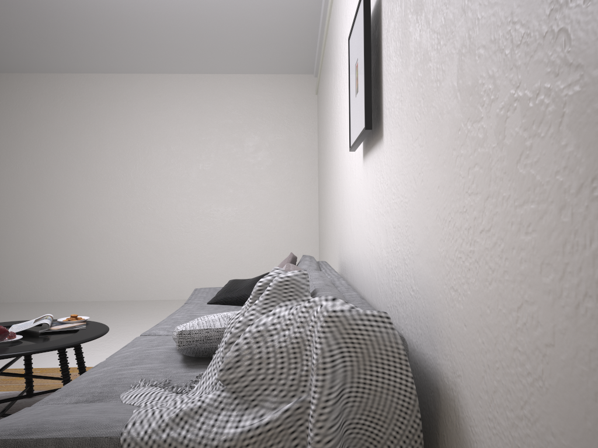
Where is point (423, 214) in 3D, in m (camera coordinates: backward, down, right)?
(-1.40, -0.03, 0.28)

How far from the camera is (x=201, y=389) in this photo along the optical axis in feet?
5.08

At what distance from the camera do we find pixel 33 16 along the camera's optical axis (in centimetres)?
537

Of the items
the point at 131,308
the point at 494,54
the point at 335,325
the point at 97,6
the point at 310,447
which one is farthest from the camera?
the point at 131,308

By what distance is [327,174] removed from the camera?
540 centimetres

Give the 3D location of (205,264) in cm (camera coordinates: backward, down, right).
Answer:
(-736, 57, -162)

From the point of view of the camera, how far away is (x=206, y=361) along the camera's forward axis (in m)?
1.97

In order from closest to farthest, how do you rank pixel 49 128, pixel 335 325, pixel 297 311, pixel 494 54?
1. pixel 494 54
2. pixel 335 325
3. pixel 297 311
4. pixel 49 128

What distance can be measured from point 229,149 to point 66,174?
90.7 inches

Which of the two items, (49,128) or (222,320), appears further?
(49,128)

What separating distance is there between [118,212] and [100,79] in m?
1.91

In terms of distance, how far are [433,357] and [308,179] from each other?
6.22m

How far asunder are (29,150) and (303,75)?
158 inches

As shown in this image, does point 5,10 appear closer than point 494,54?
No

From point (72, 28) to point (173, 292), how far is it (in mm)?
3587

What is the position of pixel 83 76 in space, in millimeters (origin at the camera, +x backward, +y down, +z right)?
(-7304, -2098, -3331)

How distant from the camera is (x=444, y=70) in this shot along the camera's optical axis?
1.19 metres

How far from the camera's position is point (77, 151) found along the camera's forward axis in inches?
287

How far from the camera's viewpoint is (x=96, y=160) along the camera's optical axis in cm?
730

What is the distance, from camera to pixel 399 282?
1731mm

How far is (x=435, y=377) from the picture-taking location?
130cm

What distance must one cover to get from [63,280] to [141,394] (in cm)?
650

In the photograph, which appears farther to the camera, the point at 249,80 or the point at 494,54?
the point at 249,80
